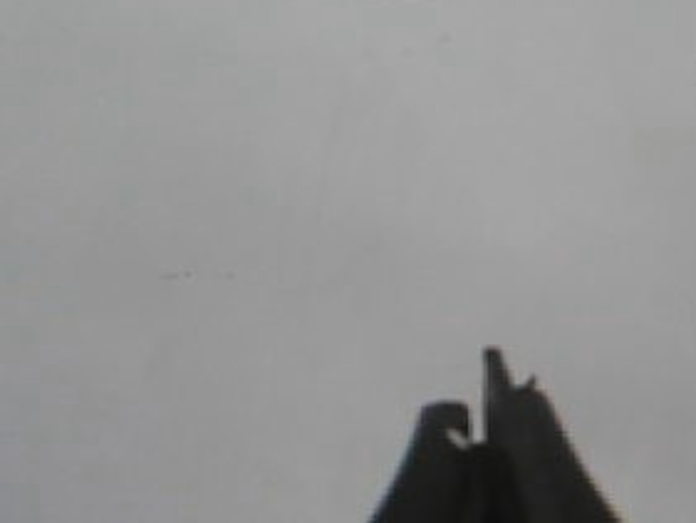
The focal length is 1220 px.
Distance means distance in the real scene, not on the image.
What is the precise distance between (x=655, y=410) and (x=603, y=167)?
0.08 metres

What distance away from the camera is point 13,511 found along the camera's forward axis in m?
0.53

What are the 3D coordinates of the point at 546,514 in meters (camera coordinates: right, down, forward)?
(0.015, 0.018, 0.090)

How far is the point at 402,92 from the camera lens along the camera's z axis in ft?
1.37

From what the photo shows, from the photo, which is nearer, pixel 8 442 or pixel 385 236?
pixel 385 236

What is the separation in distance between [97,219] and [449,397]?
6.41 inches

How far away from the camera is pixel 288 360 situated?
0.45m

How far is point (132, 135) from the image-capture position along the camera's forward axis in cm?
47.9

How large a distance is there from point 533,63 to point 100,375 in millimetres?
220

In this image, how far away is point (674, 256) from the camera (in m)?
0.38

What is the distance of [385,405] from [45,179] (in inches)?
6.75

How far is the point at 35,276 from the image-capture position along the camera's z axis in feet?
1.68

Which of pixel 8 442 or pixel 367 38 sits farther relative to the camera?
pixel 8 442

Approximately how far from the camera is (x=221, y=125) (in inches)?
17.99

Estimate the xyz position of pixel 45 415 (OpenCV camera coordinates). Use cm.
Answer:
(-12.1, 6.1, 51.7)

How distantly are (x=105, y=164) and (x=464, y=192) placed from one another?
15.4cm

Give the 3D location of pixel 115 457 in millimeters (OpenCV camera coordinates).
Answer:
(-90, 76, 500)

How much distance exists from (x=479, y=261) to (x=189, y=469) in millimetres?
149

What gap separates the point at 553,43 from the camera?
388 mm

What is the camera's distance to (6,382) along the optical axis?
526 mm

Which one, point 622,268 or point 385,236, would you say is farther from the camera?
point 385,236

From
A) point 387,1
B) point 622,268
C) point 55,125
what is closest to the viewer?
point 622,268

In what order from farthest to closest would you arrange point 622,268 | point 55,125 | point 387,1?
1. point 55,125
2. point 387,1
3. point 622,268
